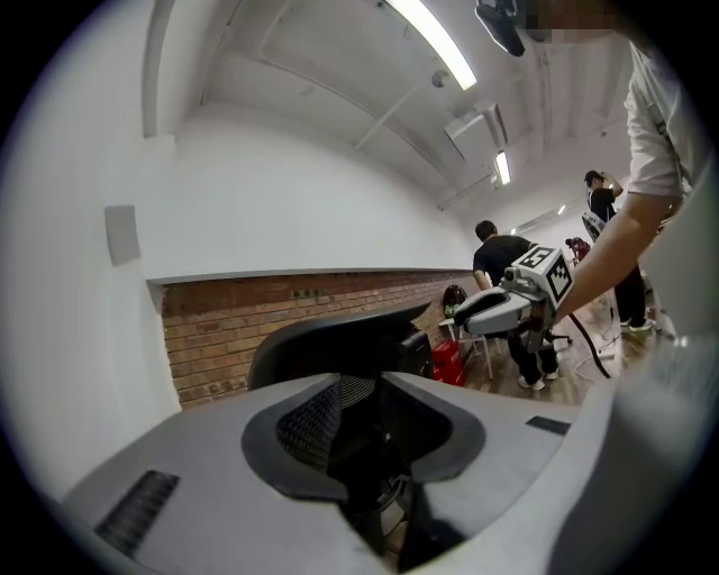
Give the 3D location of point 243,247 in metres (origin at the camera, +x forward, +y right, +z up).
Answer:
(0.787, -0.636, 0.217)

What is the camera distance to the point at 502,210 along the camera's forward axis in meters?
3.521

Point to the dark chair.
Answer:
[337,337]

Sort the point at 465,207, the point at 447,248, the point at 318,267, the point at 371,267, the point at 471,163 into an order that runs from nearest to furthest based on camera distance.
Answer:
the point at 318,267 → the point at 371,267 → the point at 471,163 → the point at 447,248 → the point at 465,207

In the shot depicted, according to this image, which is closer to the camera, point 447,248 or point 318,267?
point 318,267

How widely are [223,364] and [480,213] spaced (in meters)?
5.748

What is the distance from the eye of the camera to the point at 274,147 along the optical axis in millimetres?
1072

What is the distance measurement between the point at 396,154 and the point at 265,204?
2254mm

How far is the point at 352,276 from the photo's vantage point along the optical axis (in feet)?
4.480

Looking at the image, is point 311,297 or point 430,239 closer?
point 311,297

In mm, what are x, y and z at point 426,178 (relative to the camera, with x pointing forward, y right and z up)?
(2768, 1226, 2094)

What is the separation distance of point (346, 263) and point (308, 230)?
361 mm

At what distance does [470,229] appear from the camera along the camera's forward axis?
165.42 inches

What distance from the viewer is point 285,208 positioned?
1.025 meters

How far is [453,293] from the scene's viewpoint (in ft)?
7.092

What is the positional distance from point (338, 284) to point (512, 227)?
492.0 centimetres

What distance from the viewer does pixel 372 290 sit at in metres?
1.465

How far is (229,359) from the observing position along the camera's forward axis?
2.277 ft
